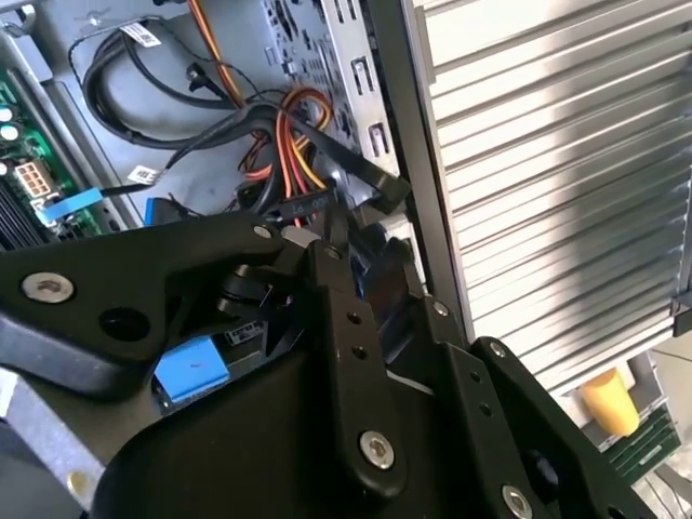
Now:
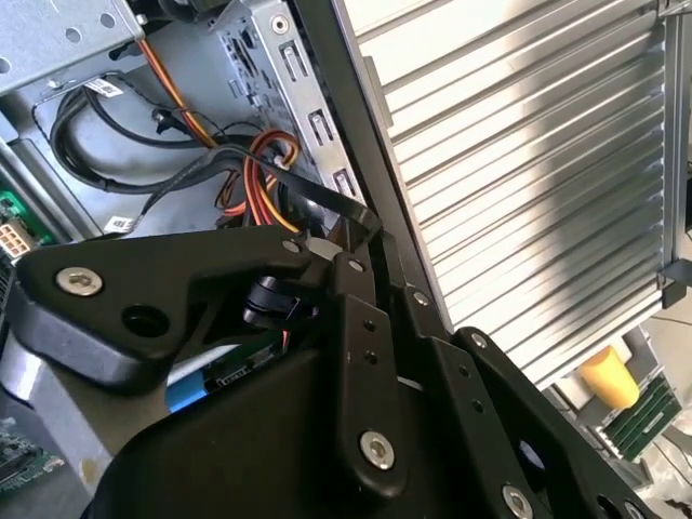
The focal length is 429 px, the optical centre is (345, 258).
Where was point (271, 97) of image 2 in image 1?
[309, 61]
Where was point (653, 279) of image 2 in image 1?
[667, 305]
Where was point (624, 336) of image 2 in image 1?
[629, 361]
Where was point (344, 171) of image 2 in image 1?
[380, 126]
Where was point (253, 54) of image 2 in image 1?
[297, 12]
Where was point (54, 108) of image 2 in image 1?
[91, 53]
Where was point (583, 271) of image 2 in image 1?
[596, 287]
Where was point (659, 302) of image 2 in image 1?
[669, 329]
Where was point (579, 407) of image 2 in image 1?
[579, 426]
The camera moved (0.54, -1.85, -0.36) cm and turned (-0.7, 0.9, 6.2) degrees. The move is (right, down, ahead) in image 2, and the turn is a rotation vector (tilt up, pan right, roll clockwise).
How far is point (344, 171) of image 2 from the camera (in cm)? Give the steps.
In image 1: (380, 126)
Lens distortion: small
With the camera's turn undone = (380, 126) rotated by (0.7, -0.9, -6.2) degrees = (359, 118)
Parallax in y = 118 − 171 = -53 px
Pixels from centre = 118 − 258 = -140 px
Depth = (focal length × move down − pixels from centre × move ahead) / parallax = (429 × (-1.85) − (-140) × (-0.36)) / (-53) = (-793.65 − 50.4) / (-53) = -844.05 / (-53) = 15.9 cm
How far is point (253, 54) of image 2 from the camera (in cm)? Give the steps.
In image 1: (297, 12)
Lens distortion: small
With the camera's turn undone = (297, 12) rotated by (0.7, -0.9, -6.2) degrees = (263, 11)
Parallax in y = 11 − 54 = -43 px
Pixels from centre = 11 − 258 = -247 px
Depth = (focal length × move down − pixels from centre × move ahead) / parallax = (429 × (-1.85) − (-247) × (-0.36)) / (-43) = (-793.65 − 88.92) / (-43) = -882.57 / (-43) = 20.5 cm
